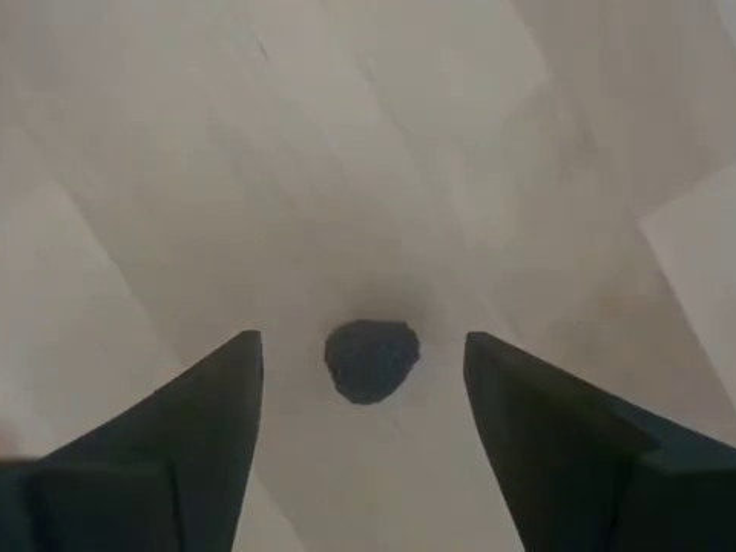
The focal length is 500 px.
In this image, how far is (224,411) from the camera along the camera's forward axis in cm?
6.9

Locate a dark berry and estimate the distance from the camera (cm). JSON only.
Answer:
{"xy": [373, 361], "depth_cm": 14.2}

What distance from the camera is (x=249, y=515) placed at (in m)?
0.156

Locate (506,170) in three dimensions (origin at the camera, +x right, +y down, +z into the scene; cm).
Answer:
(4.1, -3.1, 15.2)

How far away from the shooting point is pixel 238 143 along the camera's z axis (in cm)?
14.5

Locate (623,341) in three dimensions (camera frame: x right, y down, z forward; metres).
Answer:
(0.077, 0.020, 0.159)

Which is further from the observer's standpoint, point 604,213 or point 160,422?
point 604,213

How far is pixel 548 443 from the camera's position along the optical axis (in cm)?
8.3

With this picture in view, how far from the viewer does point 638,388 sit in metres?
0.161

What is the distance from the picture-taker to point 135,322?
0.148 metres

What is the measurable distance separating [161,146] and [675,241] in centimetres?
15.6

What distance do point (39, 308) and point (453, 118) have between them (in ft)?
0.451

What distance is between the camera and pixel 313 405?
155 mm

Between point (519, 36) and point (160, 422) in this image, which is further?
point (519, 36)

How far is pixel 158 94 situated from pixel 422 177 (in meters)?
0.081

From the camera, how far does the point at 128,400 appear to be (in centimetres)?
14.9

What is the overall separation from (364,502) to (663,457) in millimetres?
114
